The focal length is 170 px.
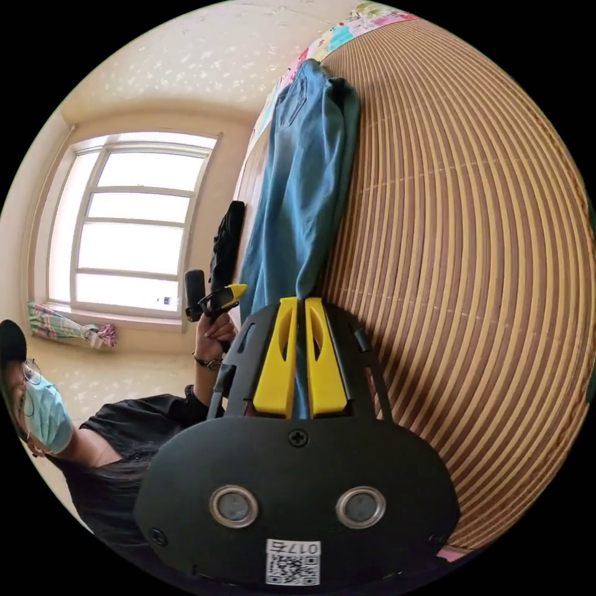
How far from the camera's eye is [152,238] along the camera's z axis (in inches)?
43.84

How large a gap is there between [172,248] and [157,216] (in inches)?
13.12

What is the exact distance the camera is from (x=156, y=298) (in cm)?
123.2

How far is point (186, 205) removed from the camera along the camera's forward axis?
1182mm

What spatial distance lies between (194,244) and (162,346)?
0.897 meters

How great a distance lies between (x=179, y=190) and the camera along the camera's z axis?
3.628ft

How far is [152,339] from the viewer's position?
3.708 ft

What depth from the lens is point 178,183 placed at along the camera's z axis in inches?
43.38

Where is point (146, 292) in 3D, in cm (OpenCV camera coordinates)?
(-134.1, -10.7, 118.2)

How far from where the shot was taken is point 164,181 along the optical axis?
103.5 cm

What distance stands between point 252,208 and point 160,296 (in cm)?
135.0

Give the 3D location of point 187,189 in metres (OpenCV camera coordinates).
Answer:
(-0.983, -1.030, 1.156)

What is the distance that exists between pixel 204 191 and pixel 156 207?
1.603ft

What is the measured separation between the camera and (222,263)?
0.558 metres

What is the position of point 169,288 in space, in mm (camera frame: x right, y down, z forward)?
(-1121, -138, 1271)

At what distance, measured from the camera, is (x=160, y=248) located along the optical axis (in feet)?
3.824
